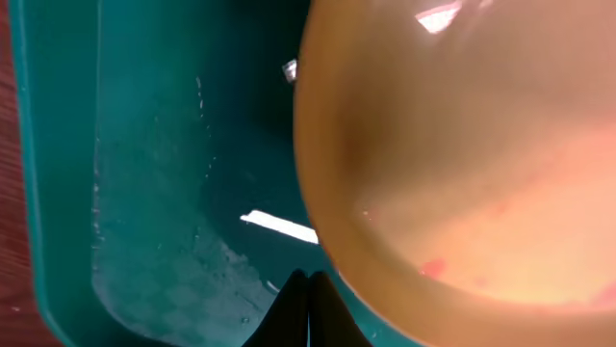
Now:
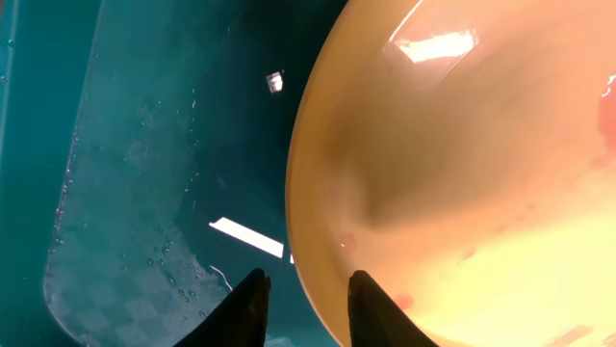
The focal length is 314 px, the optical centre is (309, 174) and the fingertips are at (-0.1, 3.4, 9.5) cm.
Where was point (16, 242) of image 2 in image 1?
[65, 242]
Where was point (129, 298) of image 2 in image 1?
[169, 286]
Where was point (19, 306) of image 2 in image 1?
[74, 299]
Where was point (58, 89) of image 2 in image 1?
[76, 96]
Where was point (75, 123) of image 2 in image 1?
[95, 126]
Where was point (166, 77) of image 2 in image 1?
[169, 71]
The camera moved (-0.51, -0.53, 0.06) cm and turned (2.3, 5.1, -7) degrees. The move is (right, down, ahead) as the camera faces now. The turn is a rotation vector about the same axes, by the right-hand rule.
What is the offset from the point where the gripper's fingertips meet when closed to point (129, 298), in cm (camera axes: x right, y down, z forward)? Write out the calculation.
In image 1: (169, 286)
Lens distortion: small
Without the rotation = (169, 286) rotated by (-2.3, -5.1, 7) degrees = (117, 285)
Disparity in y = 285 - 298 = -13 px
Pixels from centre = 285 - 174 = 111 px
Depth = (focal length * move down - pixels from centre * move ahead) / disparity = (314 * (-0.53) - 111 * 0.06) / (-13) = (-166.42 - 6.66) / (-13) = -173.08 / (-13) = 13.3 cm
Right of the camera ≈ -7.8 cm
Down from the camera ≈ 5.3 cm
From the fingertips = (right, down, depth) - fingertips = (-7.8, 5.3, 13.3) - (-0.1, 3.4, 9.5) = (-7.7, 1.9, 3.8) cm
Would the fingertips close on that exact spot? no
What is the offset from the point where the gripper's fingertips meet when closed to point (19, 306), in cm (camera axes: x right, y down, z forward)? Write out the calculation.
In image 1: (74, 299)
Lens distortion: small, but the point shifts too little to triangulate reliably
Depth ≈ 12.6 cm
Right of the camera ≈ -11.8 cm
Down from the camera ≈ 5.3 cm
From the fingertips = (right, down, depth) - fingertips = (-11.8, 5.3, 12.6) - (-0.1, 3.4, 9.5) = (-11.7, 1.9, 3.1) cm
Would the fingertips close on that exact spot? no
